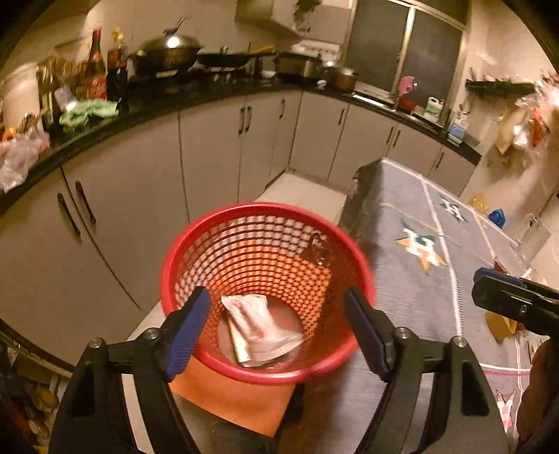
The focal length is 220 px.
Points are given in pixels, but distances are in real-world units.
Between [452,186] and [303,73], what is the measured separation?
1401 millimetres

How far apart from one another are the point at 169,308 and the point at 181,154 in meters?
0.629

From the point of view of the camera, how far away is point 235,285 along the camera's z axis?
0.991 ft

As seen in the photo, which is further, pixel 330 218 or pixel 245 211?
pixel 330 218

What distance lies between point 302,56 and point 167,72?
3.317 ft

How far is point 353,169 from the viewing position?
5.111 feet

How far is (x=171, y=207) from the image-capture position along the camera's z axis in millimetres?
705

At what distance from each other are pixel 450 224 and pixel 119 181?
80.6 cm

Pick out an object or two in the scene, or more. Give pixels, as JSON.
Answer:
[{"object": "crumpled white wrapper", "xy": [257, 323]}, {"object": "red mesh wastebasket", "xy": [182, 251]}]

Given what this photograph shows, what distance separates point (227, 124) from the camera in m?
0.791

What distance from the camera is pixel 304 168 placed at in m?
1.744

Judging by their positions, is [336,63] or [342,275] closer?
[342,275]

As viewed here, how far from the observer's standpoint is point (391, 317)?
0.180 m

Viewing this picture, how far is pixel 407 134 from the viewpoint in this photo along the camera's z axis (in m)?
1.192

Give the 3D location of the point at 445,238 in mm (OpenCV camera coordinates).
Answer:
(307, 13, 304)

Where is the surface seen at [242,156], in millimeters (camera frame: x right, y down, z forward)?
(-174, -383, 1039)

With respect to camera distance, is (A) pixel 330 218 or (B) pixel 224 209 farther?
(A) pixel 330 218

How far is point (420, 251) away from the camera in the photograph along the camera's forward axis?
261mm
